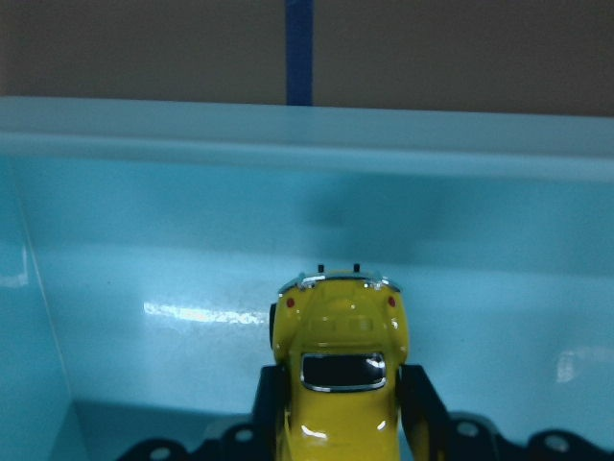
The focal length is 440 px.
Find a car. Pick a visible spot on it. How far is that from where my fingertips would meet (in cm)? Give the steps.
Where the fingertips would meet: at (342, 394), depth ≈ 16.0 cm
Car: at (338, 327), depth ≈ 14.4 cm
Ahead = object depth − fingertip depth = 14.4 − 16.0 = -1.6 cm
Right of the fingertips ≈ -0.3 cm
Down from the fingertips ≈ -2.8 cm
Total distance = √(ahead² + right² + down²) = √((-1.6)² + (-0.3)² + (-2.8)²) = 3.2 cm
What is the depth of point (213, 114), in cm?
14.9
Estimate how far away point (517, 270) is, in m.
0.18
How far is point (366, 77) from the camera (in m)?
0.16
